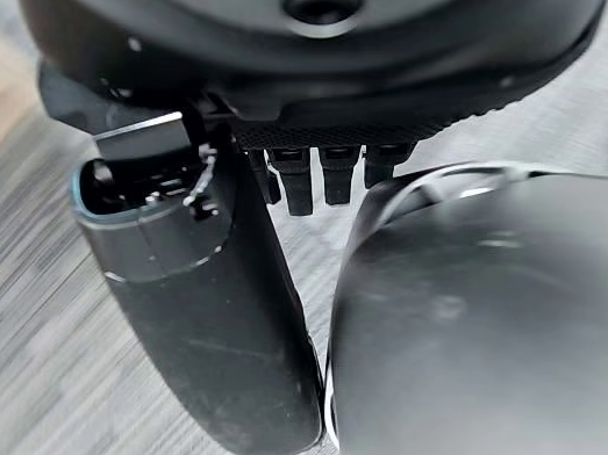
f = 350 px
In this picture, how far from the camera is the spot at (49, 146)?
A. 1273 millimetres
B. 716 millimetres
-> B
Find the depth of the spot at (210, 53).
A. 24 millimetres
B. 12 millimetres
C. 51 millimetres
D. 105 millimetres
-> C
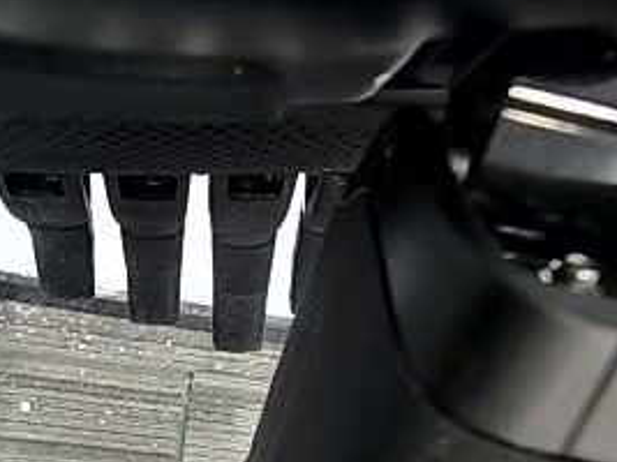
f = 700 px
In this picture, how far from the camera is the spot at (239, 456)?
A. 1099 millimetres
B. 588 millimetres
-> B
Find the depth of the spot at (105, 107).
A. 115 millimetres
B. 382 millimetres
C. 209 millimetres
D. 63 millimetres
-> D
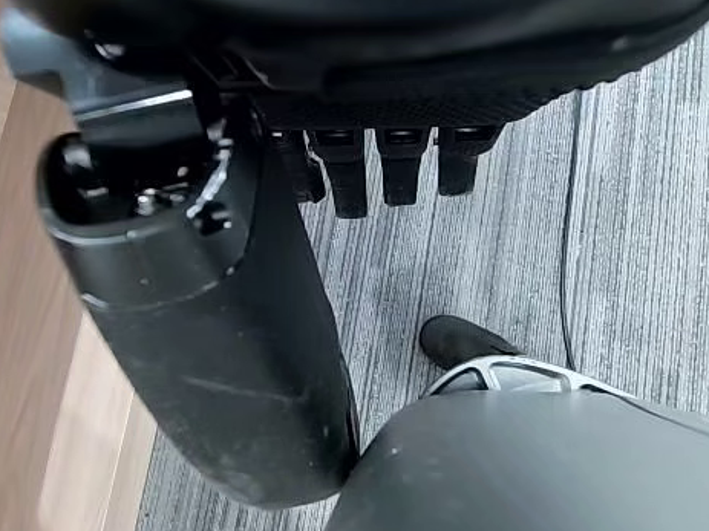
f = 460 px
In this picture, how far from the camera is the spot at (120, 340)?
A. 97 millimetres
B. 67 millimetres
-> B
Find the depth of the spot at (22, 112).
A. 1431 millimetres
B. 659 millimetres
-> B
